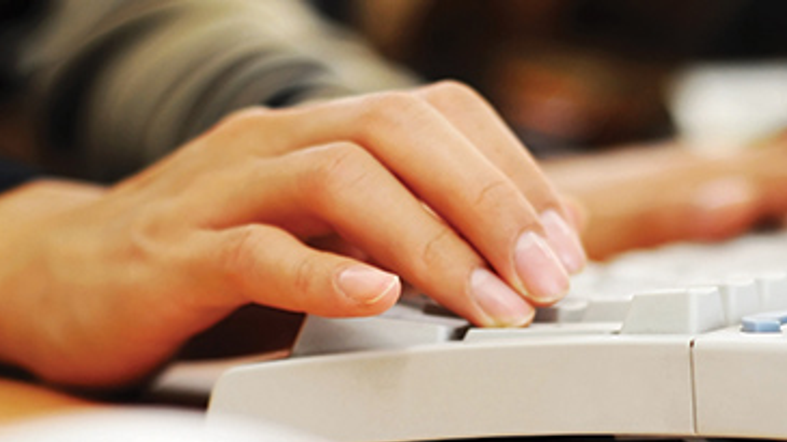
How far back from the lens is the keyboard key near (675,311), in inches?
17.5
